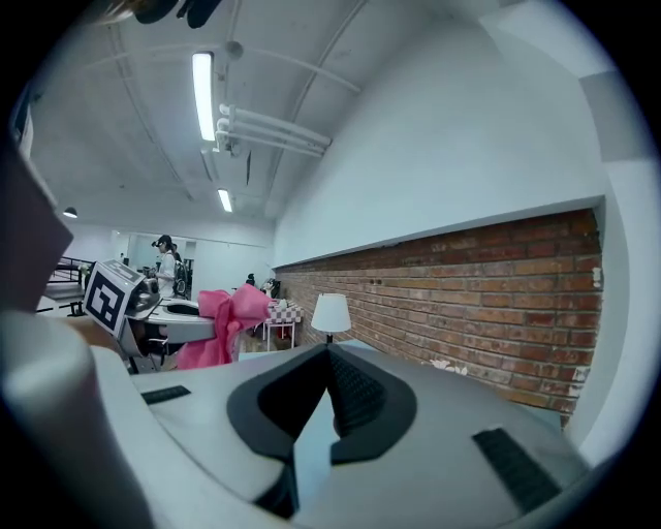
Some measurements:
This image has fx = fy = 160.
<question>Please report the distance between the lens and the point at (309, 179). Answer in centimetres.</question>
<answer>I'd say 208.6 cm.</answer>
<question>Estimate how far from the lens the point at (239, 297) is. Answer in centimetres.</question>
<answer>Depth: 19.0 cm.</answer>
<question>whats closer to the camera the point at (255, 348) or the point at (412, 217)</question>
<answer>The point at (412, 217), I think.</answer>
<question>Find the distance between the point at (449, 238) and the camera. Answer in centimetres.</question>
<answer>The camera is 58.7 cm from the point at (449, 238).</answer>
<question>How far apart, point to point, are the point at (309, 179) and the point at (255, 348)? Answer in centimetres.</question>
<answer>It comes to 266.4 cm.</answer>
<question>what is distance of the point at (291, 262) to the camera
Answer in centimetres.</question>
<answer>The point at (291, 262) sits about 243.4 cm away.</answer>
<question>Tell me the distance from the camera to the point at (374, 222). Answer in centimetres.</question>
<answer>It's 85.2 cm away.</answer>
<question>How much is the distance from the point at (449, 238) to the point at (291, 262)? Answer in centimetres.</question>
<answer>Looks like 216.6 cm.</answer>
